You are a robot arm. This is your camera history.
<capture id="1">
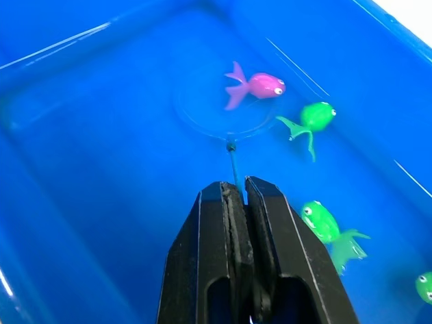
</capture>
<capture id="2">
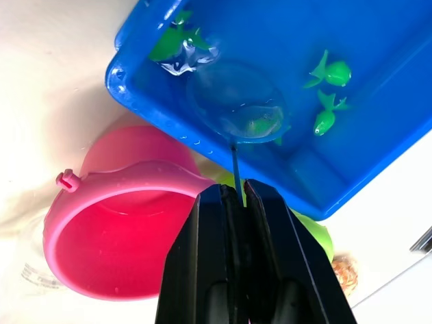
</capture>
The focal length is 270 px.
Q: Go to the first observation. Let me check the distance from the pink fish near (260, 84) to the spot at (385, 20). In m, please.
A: approx. 0.073 m
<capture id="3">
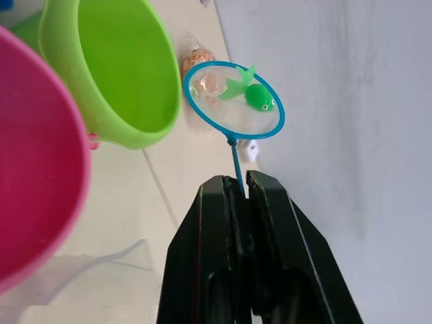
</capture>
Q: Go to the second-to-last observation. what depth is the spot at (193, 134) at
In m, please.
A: approx. 0.139 m
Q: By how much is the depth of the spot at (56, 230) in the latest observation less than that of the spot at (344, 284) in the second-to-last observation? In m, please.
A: 0.328 m
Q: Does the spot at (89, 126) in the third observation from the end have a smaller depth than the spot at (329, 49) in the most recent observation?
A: yes
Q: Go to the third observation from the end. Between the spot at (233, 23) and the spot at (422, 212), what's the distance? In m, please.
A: approx. 0.180 m
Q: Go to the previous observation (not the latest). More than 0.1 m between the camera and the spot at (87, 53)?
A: yes
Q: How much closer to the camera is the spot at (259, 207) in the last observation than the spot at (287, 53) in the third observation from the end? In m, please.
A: 0.116 m
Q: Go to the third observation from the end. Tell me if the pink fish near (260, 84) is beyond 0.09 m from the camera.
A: yes
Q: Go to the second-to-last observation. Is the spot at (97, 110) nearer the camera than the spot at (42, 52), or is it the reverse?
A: the spot at (42, 52)
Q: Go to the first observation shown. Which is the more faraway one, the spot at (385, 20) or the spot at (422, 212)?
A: the spot at (422, 212)
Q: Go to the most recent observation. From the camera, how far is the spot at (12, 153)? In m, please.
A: approx. 0.160 m
